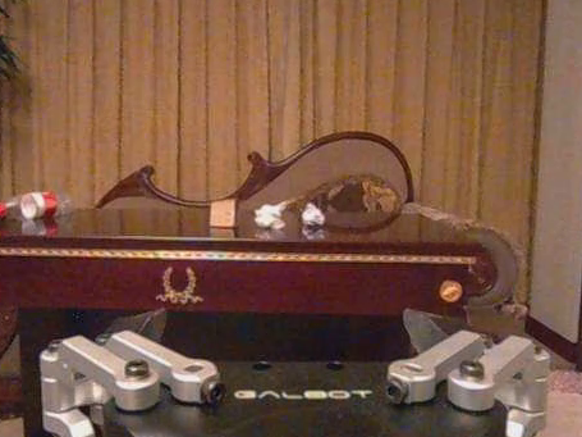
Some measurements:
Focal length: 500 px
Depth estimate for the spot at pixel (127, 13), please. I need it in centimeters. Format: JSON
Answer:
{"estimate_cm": 292.2}
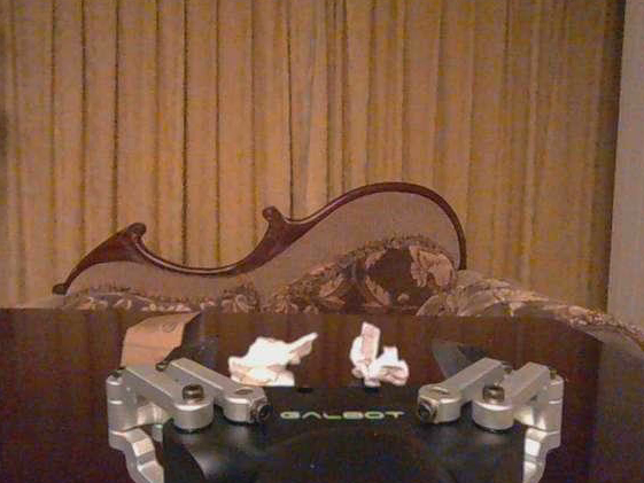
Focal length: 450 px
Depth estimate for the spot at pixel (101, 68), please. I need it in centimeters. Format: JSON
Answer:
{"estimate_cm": 225.0}
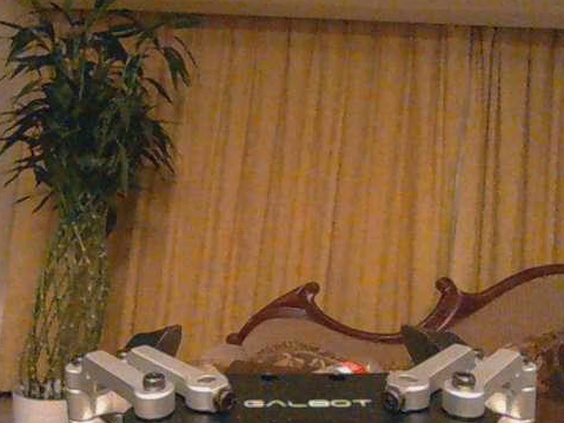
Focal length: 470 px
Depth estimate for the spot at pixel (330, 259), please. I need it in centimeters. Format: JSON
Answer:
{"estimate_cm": 250.1}
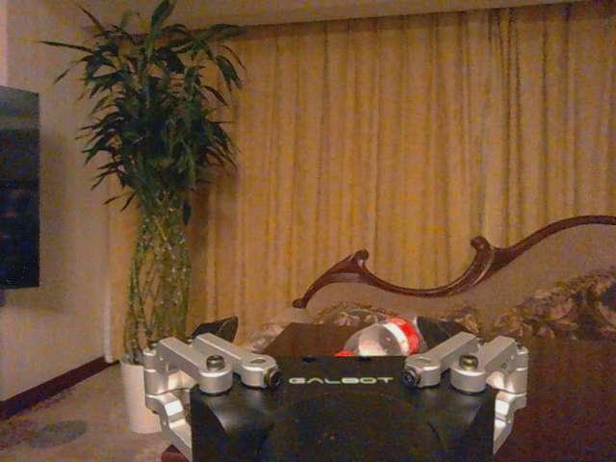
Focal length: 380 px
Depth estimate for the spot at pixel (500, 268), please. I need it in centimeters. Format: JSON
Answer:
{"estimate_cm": 177.3}
